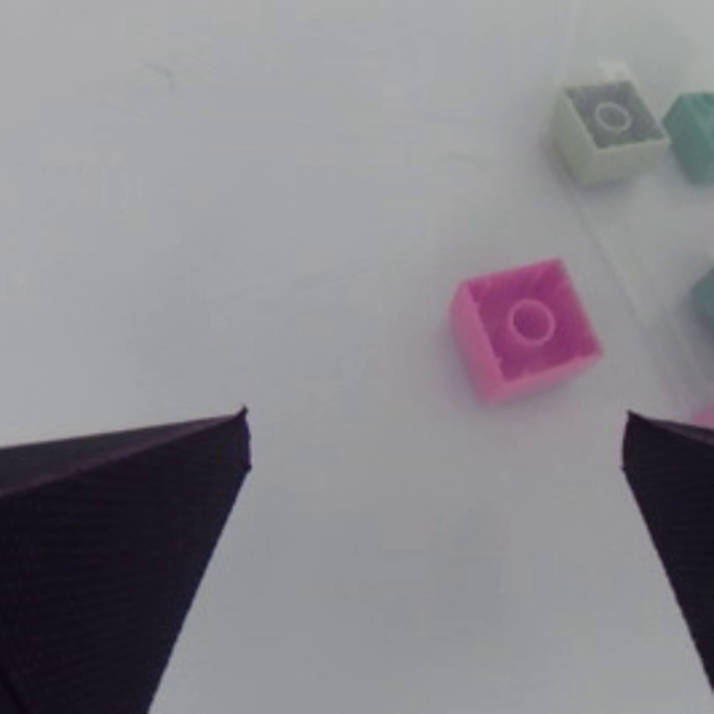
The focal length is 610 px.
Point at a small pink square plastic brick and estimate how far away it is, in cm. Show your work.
Position in the image: (517, 316)
Edge pixels: (502, 272), (543, 386)
Span in the image = √((543 − 502)² + (386 − 272)²) = 121 px
Actual span ≈ 3.3 cm
Distance from the camera = focal length × actual span / span in the image = 610 × 3.3 / 121 = 16.6 cm
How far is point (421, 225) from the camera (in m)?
0.197
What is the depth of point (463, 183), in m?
0.208
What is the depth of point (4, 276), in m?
0.162
